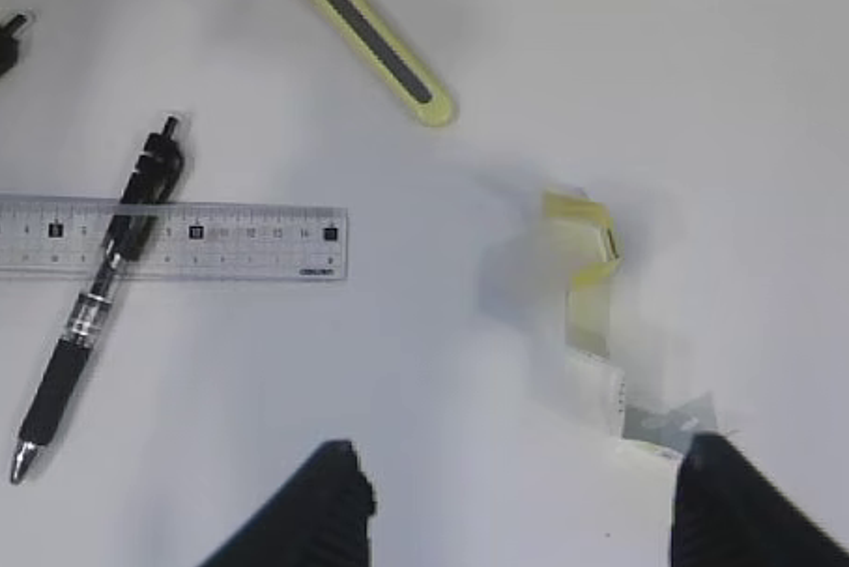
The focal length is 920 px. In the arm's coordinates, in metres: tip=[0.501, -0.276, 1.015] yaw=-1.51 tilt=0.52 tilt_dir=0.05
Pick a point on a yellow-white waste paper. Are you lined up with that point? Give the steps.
Yellow-white waste paper: at (604, 326)
Where the gripper would land: (502, 393)
Error right in the picture ~ 0.040 m
Error up in the picture ~ 0.025 m
Picture right, in the arm's axes = (cos(yaw), sin(yaw)) = (cos(-1.51), sin(-1.51)) = (0.061, -0.998)
Picture up, in the arm's axes = (-sin(yaw), cos(yaw)) = (0.998, 0.061)
Move = error right * picture right + error up * picture up = 0.040 * (0.061, -0.998) + 0.025 * (0.998, 0.061) = (0.027, -0.038) m
Goal = tip + move = (0.501, -0.276) + (0.027, -0.038) = (0.528, -0.314) m
Distance to move = sqrt(0.027**2 + (-0.038)**2) = 0.047 m
Lined up (within 0.02 m)? 0.047 >= 0.02, so no
